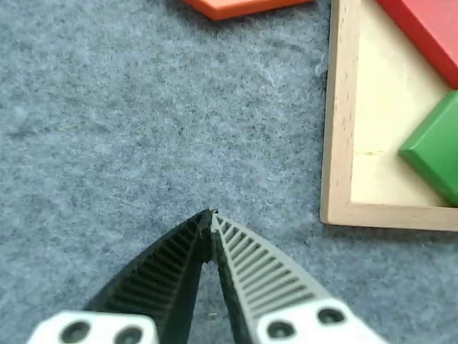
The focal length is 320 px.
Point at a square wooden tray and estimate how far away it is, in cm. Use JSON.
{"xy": [383, 87], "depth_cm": 13.8}
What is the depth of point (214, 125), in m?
0.13
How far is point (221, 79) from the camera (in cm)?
13.4
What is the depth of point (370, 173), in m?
0.14
